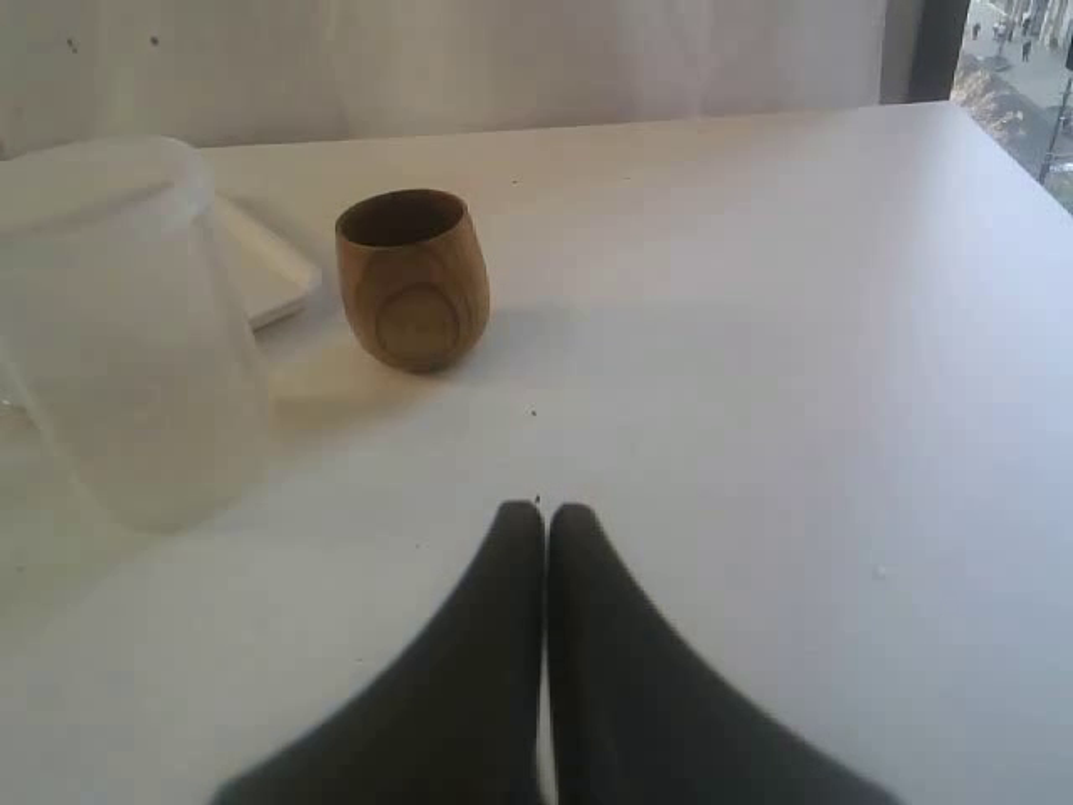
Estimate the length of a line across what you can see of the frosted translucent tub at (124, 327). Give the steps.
True span ≈ 17.1 cm
Edges: (81, 145), (164, 530)
Span in the image = √((164 - 81)² + (530 - 145)²) = 394 px
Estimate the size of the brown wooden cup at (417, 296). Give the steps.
True span ≈ 10.4 cm
Edges: (391, 192), (436, 372)
Span in the image = √((436 - 391)² + (372 - 192)²) = 186 px
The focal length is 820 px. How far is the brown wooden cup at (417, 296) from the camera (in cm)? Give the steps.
Depth = focal length · true span / span in the image = 820 · 10.4 / 186 = 45.8 cm
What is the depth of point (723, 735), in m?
0.07
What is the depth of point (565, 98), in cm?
76.5
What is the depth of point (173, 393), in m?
0.34
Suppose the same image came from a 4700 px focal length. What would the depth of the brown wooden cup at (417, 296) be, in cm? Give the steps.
Depth = focal length · true span / span in the image = 4700 · 10.4 / 186 = 262.8 cm
